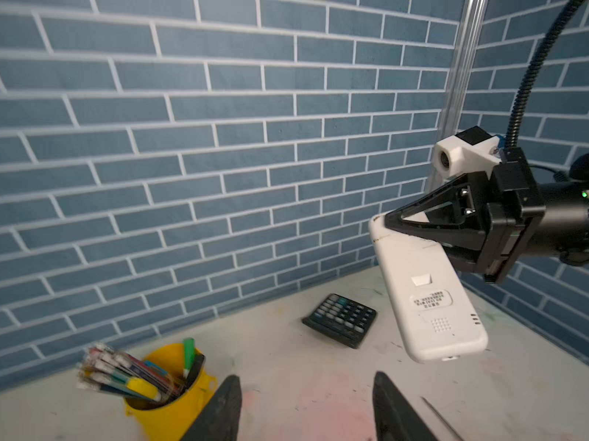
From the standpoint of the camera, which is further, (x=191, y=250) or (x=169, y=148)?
(x=191, y=250)

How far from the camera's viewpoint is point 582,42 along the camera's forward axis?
1.399 feet

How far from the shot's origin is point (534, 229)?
168mm

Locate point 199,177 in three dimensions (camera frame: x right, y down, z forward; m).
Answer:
(-0.176, -0.073, 0.475)

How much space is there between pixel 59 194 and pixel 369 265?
715 mm

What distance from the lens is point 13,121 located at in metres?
0.361

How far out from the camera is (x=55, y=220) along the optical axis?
41.2cm

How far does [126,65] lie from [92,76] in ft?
0.155

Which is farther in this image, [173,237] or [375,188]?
[375,188]

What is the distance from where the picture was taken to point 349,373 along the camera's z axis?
42.6 centimetres

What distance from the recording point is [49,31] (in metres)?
0.349

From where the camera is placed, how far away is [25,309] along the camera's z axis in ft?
1.426

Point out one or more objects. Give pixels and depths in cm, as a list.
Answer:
- white rectangular remote control (430, 302): 18.4 cm

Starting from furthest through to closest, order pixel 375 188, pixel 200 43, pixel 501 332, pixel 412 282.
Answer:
pixel 375 188
pixel 501 332
pixel 200 43
pixel 412 282

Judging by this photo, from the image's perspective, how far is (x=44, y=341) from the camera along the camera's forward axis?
46.4 cm

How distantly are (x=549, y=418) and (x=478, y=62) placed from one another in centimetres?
66.3

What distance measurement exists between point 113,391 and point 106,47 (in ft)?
1.374

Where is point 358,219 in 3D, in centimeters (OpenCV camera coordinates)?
(17.5, 0.0, 66.7)
